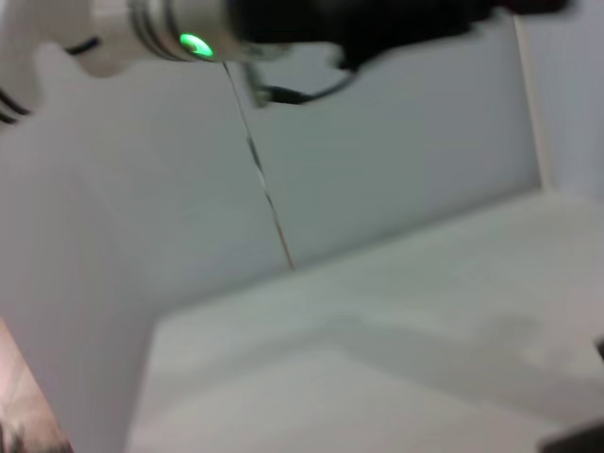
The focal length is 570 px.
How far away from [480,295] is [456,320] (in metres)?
0.06

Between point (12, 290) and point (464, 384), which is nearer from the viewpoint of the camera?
point (464, 384)

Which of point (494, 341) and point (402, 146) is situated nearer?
point (494, 341)

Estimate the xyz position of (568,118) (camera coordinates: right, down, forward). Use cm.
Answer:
(38.4, -16.2, 85.2)

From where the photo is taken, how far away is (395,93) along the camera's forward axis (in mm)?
868

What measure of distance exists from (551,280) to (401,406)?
267 mm

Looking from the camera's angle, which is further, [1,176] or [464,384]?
[1,176]

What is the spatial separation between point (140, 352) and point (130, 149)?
300mm

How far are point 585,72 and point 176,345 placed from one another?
67.2 centimetres

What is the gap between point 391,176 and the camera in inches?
35.37

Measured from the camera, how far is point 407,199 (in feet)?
3.00

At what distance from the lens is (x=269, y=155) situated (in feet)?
2.77

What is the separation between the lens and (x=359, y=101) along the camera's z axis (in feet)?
2.81

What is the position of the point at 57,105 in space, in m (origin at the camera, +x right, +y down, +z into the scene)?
(-0.329, -0.161, 0.757)

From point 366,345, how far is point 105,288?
15.54 inches

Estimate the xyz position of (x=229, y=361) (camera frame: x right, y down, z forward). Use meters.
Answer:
(-0.098, 0.168, 0.716)

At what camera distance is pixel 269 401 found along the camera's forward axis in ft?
1.97

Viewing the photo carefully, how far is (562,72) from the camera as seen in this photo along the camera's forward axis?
83.1cm

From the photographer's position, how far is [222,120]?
32.02 inches

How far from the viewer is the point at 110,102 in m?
0.77

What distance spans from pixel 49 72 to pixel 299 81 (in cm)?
33.2
